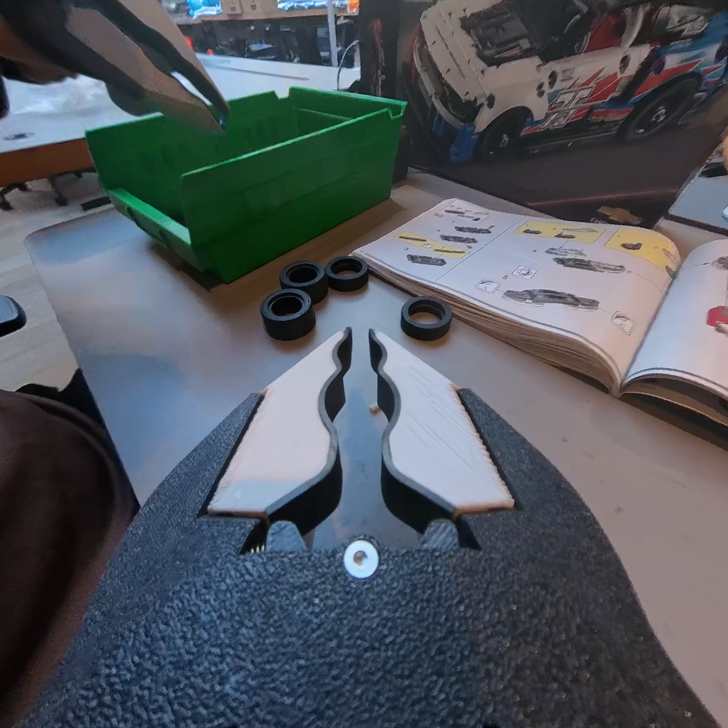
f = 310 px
Q: Distance between the surface at (711, 386) and the surface at (620, 178) please
Give it in cm. Leave out the unit.
A: 26.2
Q: Nearer to camera: the surface at (620, 178), or the surface at (0, 466)?
A: surface at (0, 466)
Q: From the viewpoint of this shot, is the surface at (711, 386) under 10 cm away?
A: no
Q: Is the gap between the camera and the surface at (608, 594) smaller than 10 cm?
A: yes
Q: how far is it the surface at (608, 594) to the surface at (168, 138)
Give it in cm. Leave out the unit.
A: 51.8
